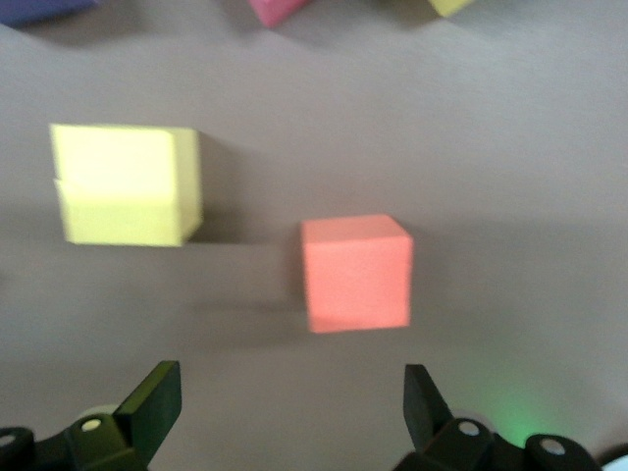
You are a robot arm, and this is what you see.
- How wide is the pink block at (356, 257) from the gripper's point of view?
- 2.5 inches
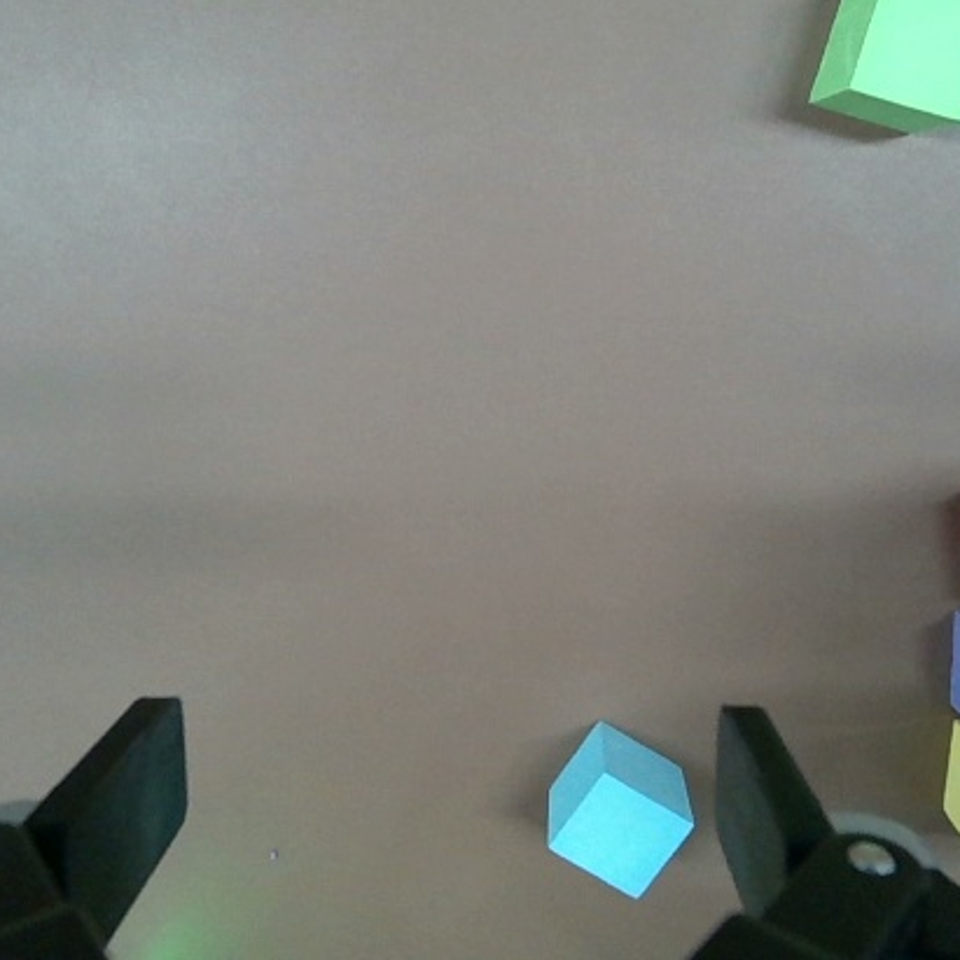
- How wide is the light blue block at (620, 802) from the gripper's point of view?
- 3.1 inches
